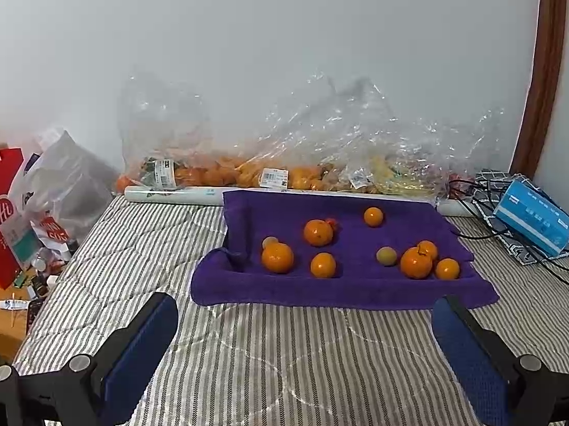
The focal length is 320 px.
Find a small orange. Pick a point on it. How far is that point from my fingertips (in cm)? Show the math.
Where the fingertips would meet: pixel (304, 289), depth ≈ 13.1 cm
Small orange: pixel (277, 257), depth ≈ 39.5 cm
Ahead = object depth - fingertip depth = 39.5 - 13.1 = 26.4 cm
Right of the fingertips ≈ -3.5 cm
Down from the fingertips ≈ 2.9 cm
Straight-line distance = √(ahead² + right² + down²) = √(26.4² + (-3.5)² + 2.9²) = 26.8 cm
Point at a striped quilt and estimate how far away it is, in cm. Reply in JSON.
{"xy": [268, 410], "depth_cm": 24.4}
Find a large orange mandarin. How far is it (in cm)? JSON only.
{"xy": [414, 263], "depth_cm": 39.4}
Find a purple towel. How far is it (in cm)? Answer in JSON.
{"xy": [231, 273], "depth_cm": 35.1}
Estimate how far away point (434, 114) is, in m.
0.658
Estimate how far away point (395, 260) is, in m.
0.425
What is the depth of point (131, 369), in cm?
7.1
